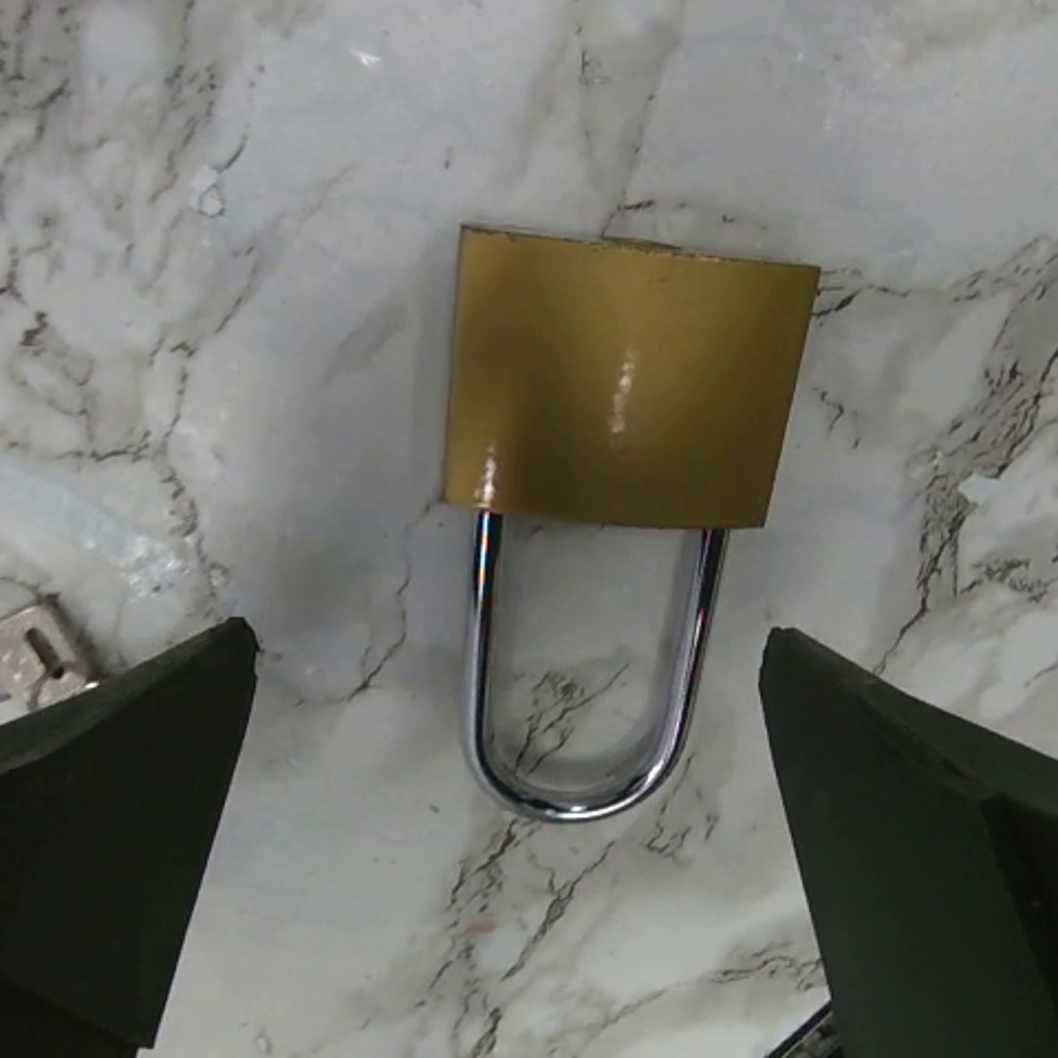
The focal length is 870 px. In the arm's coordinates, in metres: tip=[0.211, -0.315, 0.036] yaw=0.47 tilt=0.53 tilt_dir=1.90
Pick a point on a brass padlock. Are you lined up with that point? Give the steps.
Brass padlock: pixel (622, 380)
Spot straight below the gripper: (503, 607)
Error right in the picture ≈ 0.019 m
Error up in the picture ≈ 0.046 m
Picture right, in the arm's axes = (cos(yaw), sin(yaw)) = (cos(0.47), sin(0.47)) = (0.892, 0.453)
Picture up, in the arm's axes = (-sin(yaw), cos(yaw)) = (-0.453, 0.892)
Move = error right * picture right + error up * picture up = 0.019 * (0.892, 0.453) + 0.046 * (-0.453, 0.892) = (-0.004, 0.050) m
Target = tip + move = (0.211, -0.315) + (-0.004, 0.050) = (0.207, -0.265) m
Distance to move = sqrt((-0.004)^2 + 0.050^2) = 0.050 m
Lined up (within 0.02 m)? 0.050 >= 0.02, so no
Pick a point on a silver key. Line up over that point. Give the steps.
Silver key: pixel (36, 662)
Spot straight below the gripper: (503, 607)
Error right in the picture ≈ -0.088 m
Error up in the picture ≈ -0.008 m
Picture right, in the arm's axes = (cos(yaw), sin(yaw)) = (cos(0.47), sin(0.47)) = (0.892, 0.453)
Picture up, in the arm's axes = (-sin(yaw), cos(yaw)) = (-0.453, 0.892)
Move = error right * picture right + error up * picture up = -0.088 * (0.892, 0.453) + (-0.008) * (-0.453, 0.892) = (-0.075, -0.047) m
Target = tip + move = (0.211, -0.315) + (-0.075, -0.047) = (0.136, -0.362) m
Distance to move = sqrt((-0.075)^2 + (-0.047)^2) = 0.089 m
Lined up already (within 0.02 m)? 0.089 >= 0.02, so no
